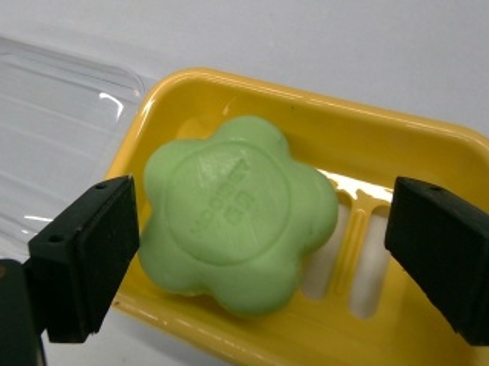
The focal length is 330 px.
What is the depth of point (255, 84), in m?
0.123
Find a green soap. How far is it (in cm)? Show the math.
Location: (239, 214)
Endpoints: (175, 294), (282, 134)
Size in pixels = √((282 − 175)² + (294 − 134)²) = 192 px
Physical size ≈ 6.0 cm
Distance = focal length × physical size ÷ size in pixels = 330 × 6.0 ÷ 192 = 10.3 cm
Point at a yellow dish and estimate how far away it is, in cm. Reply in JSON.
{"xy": [437, 163], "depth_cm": 11.5}
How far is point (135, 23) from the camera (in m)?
0.191
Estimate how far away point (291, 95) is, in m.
0.119
